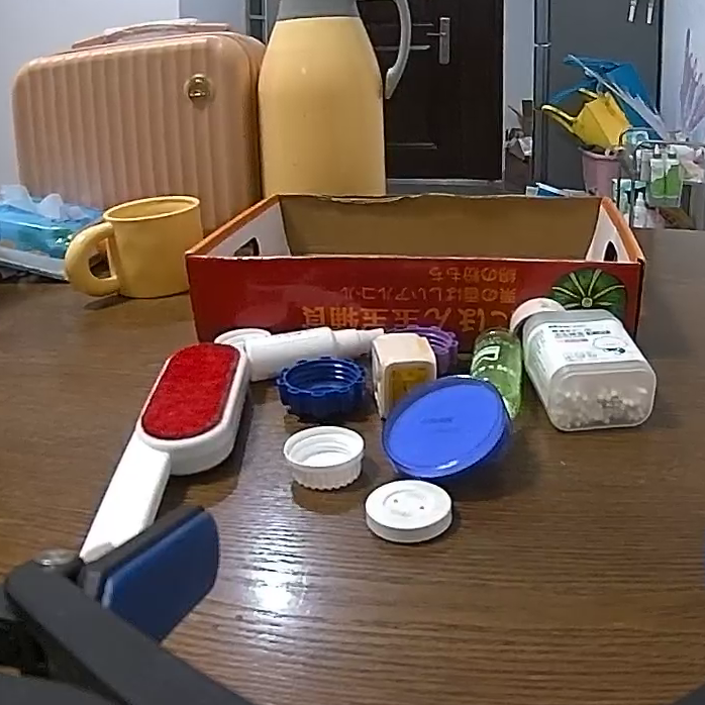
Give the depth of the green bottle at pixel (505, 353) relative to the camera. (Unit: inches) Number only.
18.1
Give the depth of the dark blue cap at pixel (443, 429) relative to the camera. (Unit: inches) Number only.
14.9
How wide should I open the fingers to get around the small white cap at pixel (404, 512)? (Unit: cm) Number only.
3.9
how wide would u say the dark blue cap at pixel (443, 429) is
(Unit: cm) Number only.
6.5
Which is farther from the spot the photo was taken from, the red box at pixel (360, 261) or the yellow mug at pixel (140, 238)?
yellow mug
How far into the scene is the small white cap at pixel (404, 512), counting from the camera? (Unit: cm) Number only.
34.0
